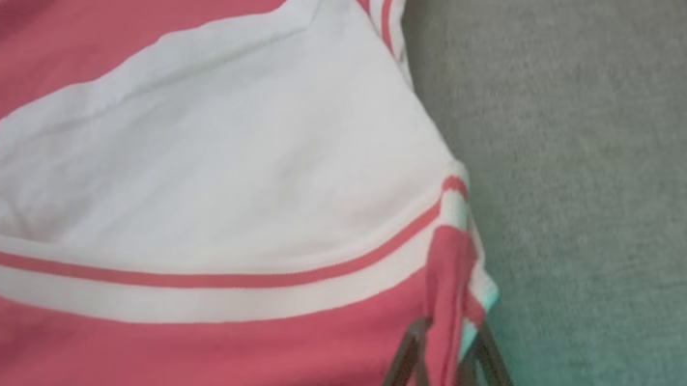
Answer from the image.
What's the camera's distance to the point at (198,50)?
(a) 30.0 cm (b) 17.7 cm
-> b
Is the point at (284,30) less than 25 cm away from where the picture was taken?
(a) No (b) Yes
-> b
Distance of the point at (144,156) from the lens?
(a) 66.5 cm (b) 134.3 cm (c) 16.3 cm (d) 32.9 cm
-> c
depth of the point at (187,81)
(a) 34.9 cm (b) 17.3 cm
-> b
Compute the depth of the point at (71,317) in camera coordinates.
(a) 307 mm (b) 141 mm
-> b
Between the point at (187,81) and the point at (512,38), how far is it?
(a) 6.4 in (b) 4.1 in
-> b
